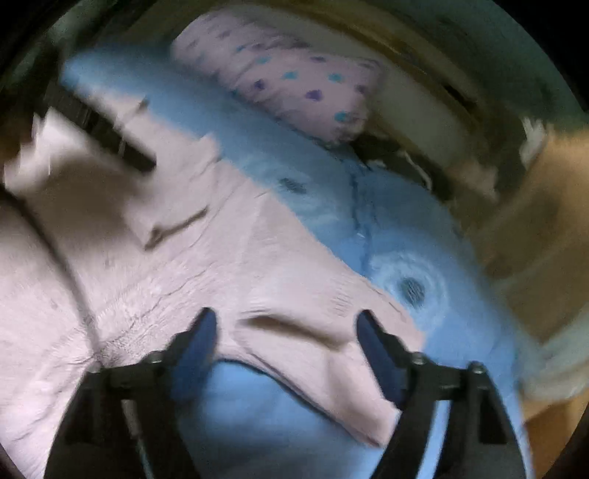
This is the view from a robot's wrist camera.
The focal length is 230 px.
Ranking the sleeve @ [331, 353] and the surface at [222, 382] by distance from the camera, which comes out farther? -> It would be the sleeve @ [331, 353].
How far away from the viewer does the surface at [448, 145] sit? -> About 35.6 inches.
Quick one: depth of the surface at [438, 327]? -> 8.2 inches from the camera.
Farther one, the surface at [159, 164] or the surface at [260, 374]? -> The surface at [159, 164] is the more distant one.
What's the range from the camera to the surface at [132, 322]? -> The camera is 4.3 inches from the surface at [132, 322].
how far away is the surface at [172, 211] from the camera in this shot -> Looks like 7.1 inches.
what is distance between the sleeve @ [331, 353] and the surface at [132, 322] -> It's about 5.5 inches.
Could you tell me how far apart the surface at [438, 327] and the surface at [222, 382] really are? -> Around 9.2 inches.
